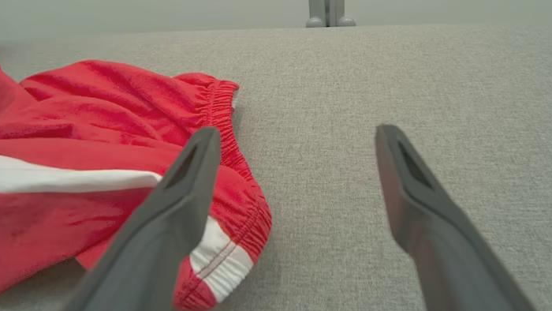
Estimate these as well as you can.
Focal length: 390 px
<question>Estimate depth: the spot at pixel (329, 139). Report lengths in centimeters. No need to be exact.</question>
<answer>29 centimeters</answer>
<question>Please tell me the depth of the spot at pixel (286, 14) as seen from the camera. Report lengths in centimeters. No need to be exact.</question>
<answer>84 centimeters</answer>
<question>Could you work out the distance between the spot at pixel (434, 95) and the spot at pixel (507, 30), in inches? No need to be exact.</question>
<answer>7 inches</answer>
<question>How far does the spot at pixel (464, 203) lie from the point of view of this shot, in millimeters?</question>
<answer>241 millimeters</answer>
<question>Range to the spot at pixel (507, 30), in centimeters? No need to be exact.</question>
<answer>43 centimeters</answer>
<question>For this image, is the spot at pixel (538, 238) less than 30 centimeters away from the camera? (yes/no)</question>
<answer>yes</answer>
